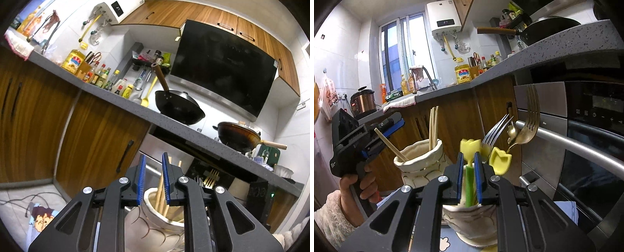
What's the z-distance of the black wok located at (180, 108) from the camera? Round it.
The camera is 65 centimeters from the black wok located at (180, 108).
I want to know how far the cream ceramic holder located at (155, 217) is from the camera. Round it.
Around 10 centimeters.
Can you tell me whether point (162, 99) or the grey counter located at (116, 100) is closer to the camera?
Should be the grey counter located at (116, 100).
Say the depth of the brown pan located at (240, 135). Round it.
About 53 centimeters.
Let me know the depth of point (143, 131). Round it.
Approximately 46 centimeters.
